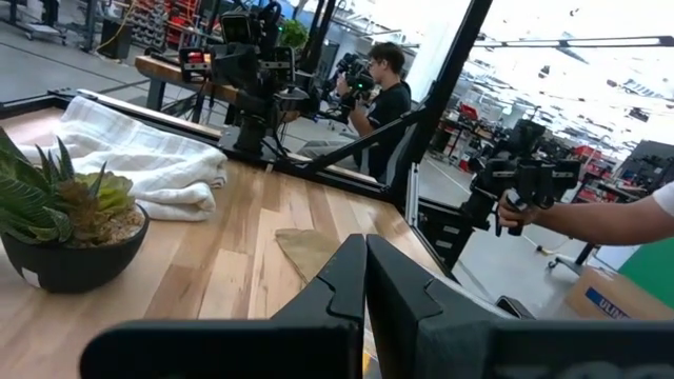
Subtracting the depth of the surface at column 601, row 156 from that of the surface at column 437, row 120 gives -365 cm.
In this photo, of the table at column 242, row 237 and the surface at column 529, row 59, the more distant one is the surface at column 529, row 59.
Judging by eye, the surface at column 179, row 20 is 481 cm from the camera.
